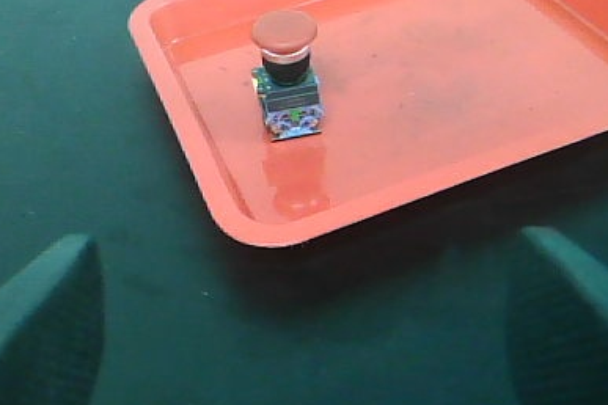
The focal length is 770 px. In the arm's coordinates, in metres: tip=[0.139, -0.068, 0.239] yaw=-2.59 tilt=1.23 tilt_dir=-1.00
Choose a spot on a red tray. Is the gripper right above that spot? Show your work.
Red tray: pixel (478, 49)
Where the gripper would land: below the image
Offset right in the image ≈ 0.115 m
Offset up in the image ≈ 0.360 m
Image right, in the arm's axes = (cos(yaw), sin(yaw)) = (cos(-2.59), sin(-2.59)) = (-0.852, -0.524)
Image up, in the arm's axes = (-sin(yaw), cos(yaw)) = (0.524, -0.852)
Move = offset right × image right + offset up × image up = 0.115 × (-0.852, -0.524) + 0.360 × (0.524, -0.852) = (0.091, -0.367) m
Target = tip + move = (0.139, -0.068) + (0.091, -0.367) = (0.230, -0.435) m
Distance to move = √(0.091² + (-0.367)²) = 0.378 m
Lined up (within 0.02 m)? 0.378 ≥ 0.02, so no
